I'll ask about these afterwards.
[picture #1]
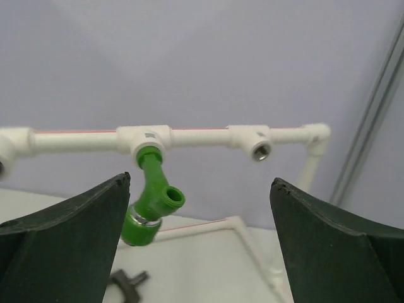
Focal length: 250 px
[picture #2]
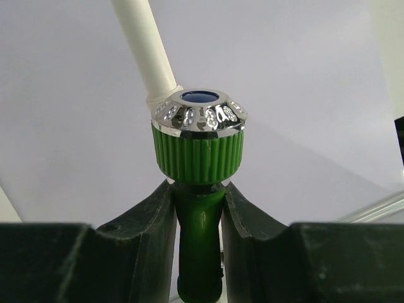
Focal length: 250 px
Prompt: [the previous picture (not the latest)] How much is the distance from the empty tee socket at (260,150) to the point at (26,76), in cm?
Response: 62.0

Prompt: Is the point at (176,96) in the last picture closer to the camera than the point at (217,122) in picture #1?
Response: Yes.

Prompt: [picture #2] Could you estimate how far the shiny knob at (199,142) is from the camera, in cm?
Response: 8.8

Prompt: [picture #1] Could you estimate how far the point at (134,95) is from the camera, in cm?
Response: 60.7

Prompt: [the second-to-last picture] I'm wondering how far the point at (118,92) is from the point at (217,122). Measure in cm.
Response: 25.5

